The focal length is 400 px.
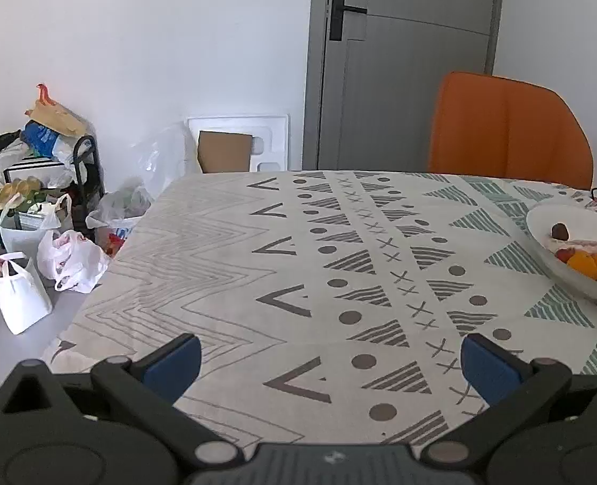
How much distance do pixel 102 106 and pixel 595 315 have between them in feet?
6.289

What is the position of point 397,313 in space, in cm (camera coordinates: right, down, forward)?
(8.3, 6.0, 32.4)

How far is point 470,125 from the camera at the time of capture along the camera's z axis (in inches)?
31.19

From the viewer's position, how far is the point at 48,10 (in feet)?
4.388

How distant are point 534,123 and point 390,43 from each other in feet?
3.142

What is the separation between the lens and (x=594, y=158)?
103.1 centimetres

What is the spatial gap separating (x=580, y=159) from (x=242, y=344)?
93.1 cm

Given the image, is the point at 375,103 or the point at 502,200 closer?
the point at 502,200

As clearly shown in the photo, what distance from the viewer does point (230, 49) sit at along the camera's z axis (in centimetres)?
155.1

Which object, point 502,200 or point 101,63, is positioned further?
point 101,63

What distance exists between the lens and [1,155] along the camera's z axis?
4.752 feet

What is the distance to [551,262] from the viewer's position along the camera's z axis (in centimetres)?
34.2

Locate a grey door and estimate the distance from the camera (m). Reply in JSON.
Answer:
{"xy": [412, 26], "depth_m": 1.521}

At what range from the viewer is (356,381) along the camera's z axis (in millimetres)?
264

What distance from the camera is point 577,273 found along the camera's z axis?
31.1 centimetres

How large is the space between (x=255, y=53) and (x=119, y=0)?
684 mm

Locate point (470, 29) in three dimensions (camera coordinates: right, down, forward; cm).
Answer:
(77.6, -99.8, 152.3)

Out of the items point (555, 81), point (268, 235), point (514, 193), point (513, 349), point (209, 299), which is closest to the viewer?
point (513, 349)
